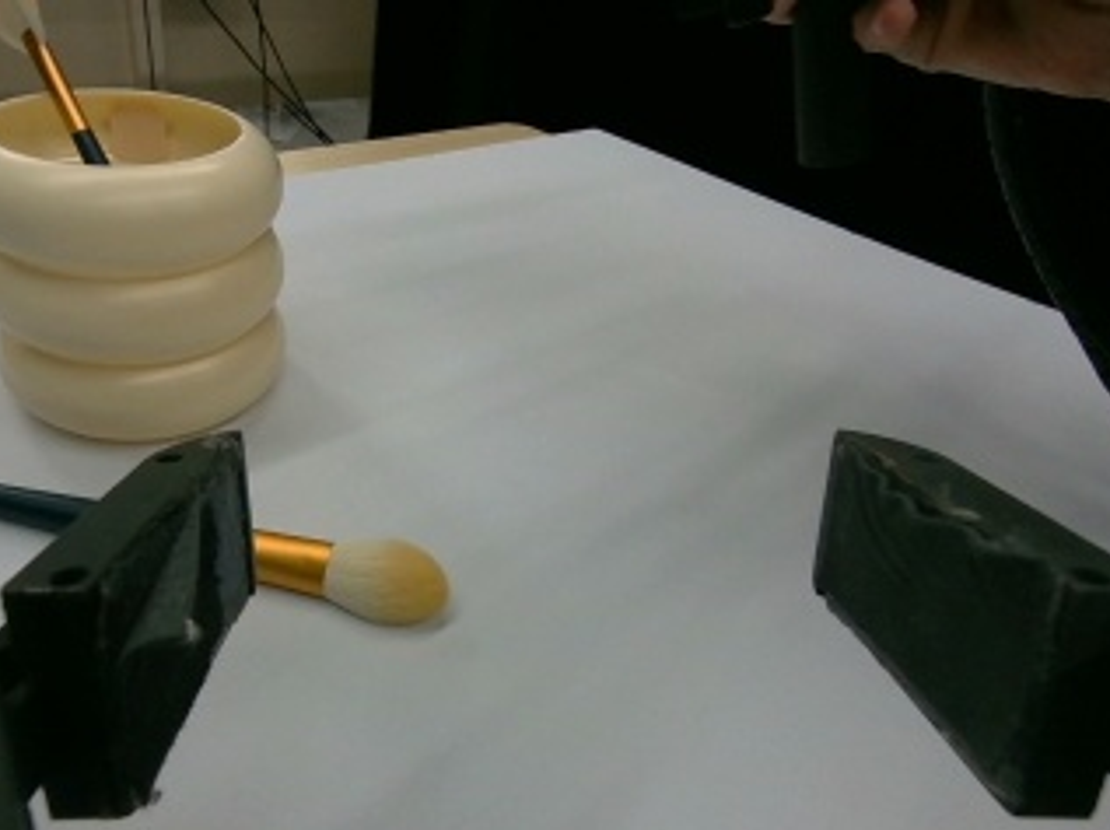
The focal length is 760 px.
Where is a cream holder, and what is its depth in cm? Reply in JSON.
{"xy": [127, 260], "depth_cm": 22.4}
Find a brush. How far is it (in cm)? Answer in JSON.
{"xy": [376, 576], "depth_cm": 21.5}
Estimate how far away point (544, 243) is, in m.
0.46
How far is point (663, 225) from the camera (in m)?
0.51
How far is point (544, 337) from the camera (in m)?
0.37
